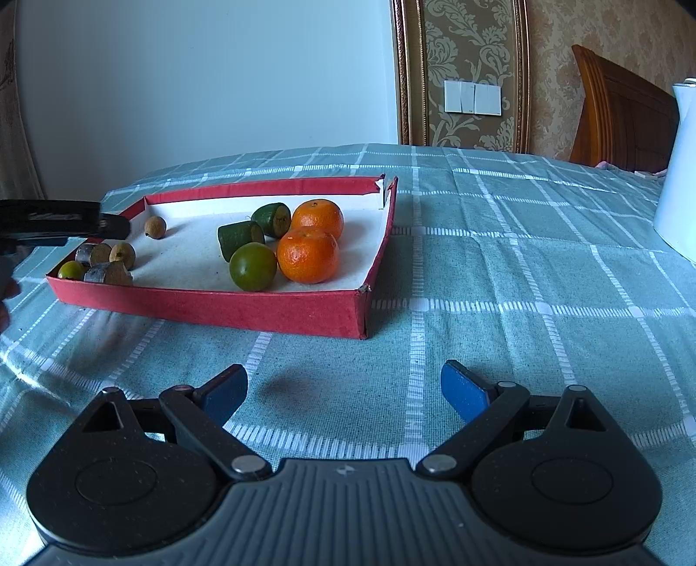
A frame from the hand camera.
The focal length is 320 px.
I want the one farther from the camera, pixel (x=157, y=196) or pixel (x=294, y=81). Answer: That would be pixel (x=294, y=81).
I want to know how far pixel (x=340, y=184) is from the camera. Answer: Depth: 32.2 centimetres.
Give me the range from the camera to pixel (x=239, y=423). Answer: That's 14.5 centimetres.
